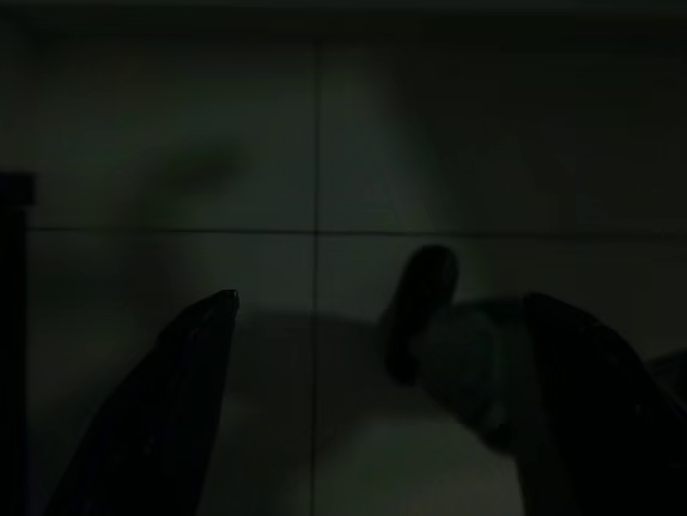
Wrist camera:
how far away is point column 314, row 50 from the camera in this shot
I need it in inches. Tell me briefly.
Close to 24.1 in.

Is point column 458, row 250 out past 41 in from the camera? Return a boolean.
False

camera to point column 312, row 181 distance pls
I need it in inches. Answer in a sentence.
I'd estimate 24.1 in.

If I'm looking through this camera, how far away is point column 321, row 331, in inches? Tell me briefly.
Roughly 24.2 in.

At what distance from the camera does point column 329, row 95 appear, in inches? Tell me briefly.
Depth: 24.0 in.

